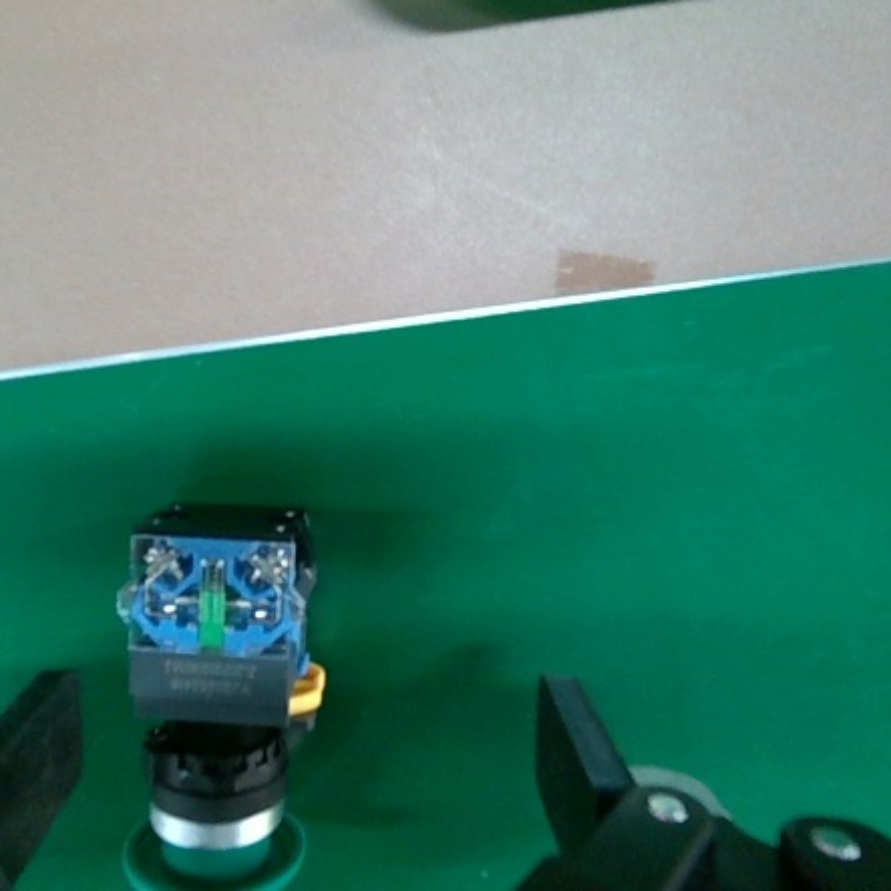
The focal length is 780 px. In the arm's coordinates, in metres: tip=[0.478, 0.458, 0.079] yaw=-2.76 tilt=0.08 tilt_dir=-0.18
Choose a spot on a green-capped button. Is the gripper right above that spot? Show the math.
Green-capped button: pixel (212, 630)
Where the gripper would land: (319, 682)
Error right in the image ~ -0.019 m
Error up in the image ~ 0.018 m
Image right, in the arm's axes = (cos(yaw), sin(yaw)) = (cos(-2.76), sin(-2.76)) = (-0.928, -0.372)
Image up, in the arm's axes = (-sin(yaw), cos(yaw)) = (0.372, -0.928)
Move = error right * image right + error up * image up = -0.019 * (-0.928, -0.372) + 0.018 * (0.372, -0.928) = (0.024, -0.010) m
New position = tip + move = (0.478, 0.458) + (0.024, -0.010) = (0.502, 0.448) m
Length of the move = sqrt(0.024**2 + (-0.010)**2) = 0.026 m
Lined up (within 0.02 m)? 0.026 >= 0.02, so no
